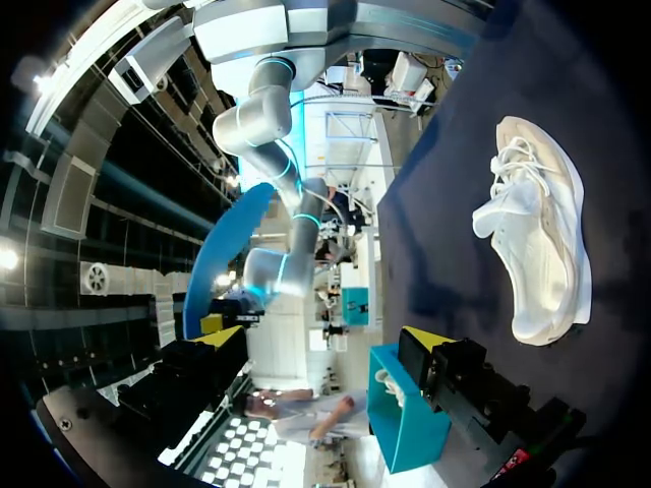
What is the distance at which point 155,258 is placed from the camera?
362.4 cm

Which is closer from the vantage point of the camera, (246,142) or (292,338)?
(246,142)

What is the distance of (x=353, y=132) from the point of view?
3.158 metres

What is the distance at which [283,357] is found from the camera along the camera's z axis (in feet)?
20.746

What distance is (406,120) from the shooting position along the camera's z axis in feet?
6.890

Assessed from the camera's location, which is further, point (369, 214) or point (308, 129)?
point (369, 214)

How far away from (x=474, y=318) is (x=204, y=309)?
0.474 meters

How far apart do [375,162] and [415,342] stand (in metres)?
3.331

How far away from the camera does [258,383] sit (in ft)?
20.380

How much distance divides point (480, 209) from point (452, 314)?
0.369m

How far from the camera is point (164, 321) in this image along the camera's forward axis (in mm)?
3697

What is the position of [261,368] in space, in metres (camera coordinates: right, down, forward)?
(-2.102, 4.076, 6.312)

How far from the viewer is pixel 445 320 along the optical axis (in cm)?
45.0

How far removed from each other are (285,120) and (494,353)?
0.631 metres

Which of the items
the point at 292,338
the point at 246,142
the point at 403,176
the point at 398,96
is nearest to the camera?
the point at 246,142

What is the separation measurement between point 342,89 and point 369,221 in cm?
225.0

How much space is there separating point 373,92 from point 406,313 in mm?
2529

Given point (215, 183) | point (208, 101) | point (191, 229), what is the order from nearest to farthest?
point (208, 101) → point (191, 229) → point (215, 183)

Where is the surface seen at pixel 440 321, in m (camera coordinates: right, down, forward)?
(0.300, 0.187, 0.471)

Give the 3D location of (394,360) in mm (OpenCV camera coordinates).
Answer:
(202, 321, 536)

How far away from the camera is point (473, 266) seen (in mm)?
354

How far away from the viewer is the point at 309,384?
239.35 inches

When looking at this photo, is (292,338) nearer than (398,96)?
No
